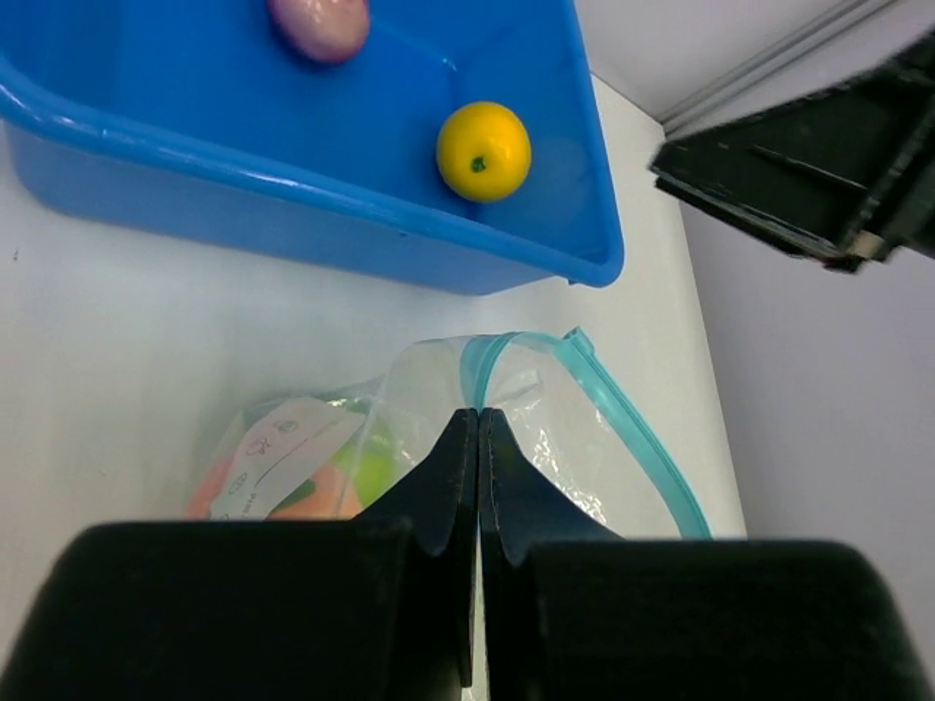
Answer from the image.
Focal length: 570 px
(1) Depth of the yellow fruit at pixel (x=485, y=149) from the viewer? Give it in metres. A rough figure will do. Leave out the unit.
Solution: 0.44
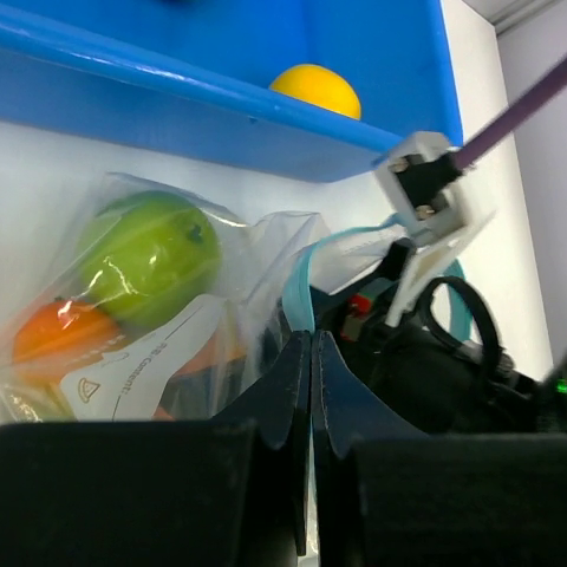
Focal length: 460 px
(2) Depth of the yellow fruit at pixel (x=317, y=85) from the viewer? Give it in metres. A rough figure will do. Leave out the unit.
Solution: 0.35
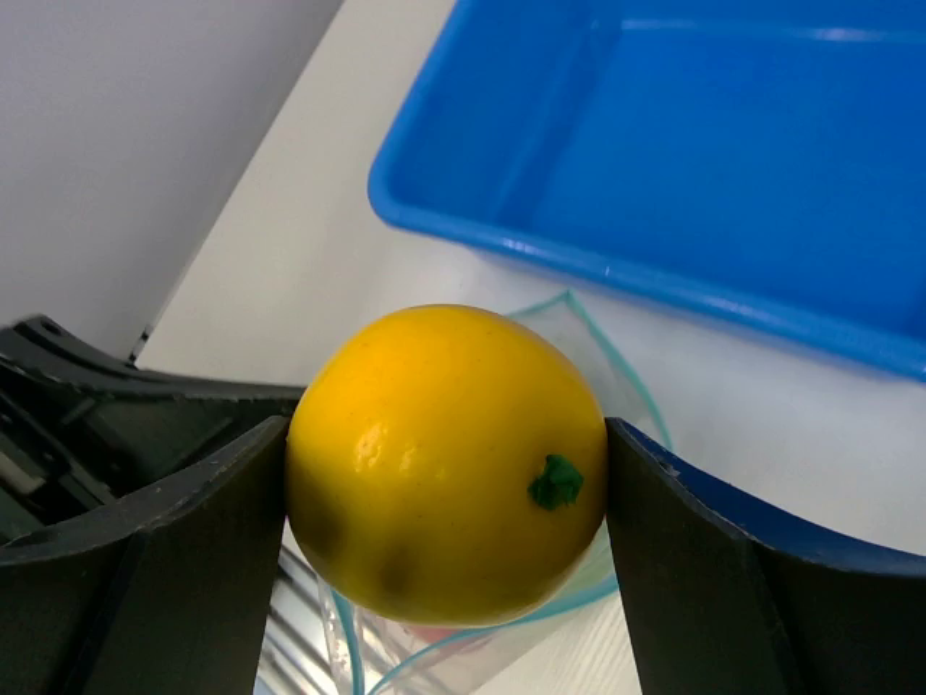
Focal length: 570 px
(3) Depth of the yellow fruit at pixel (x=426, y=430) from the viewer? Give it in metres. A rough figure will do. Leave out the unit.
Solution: 0.11
